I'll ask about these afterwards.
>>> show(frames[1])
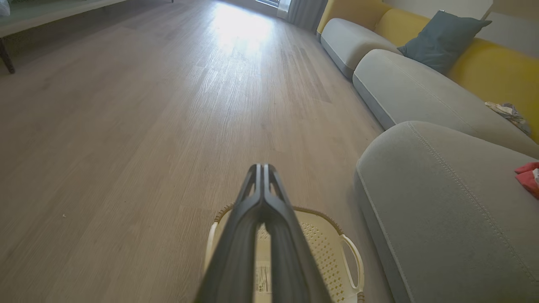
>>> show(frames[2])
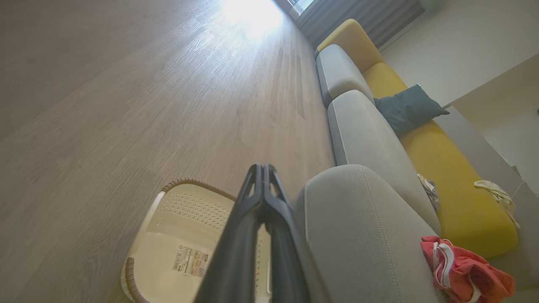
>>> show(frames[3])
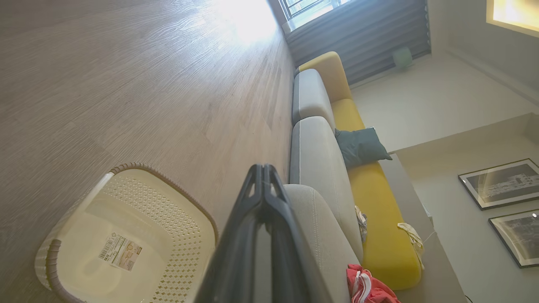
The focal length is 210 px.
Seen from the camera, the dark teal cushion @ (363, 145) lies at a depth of 192.3 cm.
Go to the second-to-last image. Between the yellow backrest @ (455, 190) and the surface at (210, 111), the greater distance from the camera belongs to the yellow backrest @ (455, 190).
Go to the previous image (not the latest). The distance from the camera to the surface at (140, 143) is 54.5 cm.
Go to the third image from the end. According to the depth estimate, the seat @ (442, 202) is 42.9 cm from the camera.
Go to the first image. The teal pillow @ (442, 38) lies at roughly 143.5 cm from the camera.
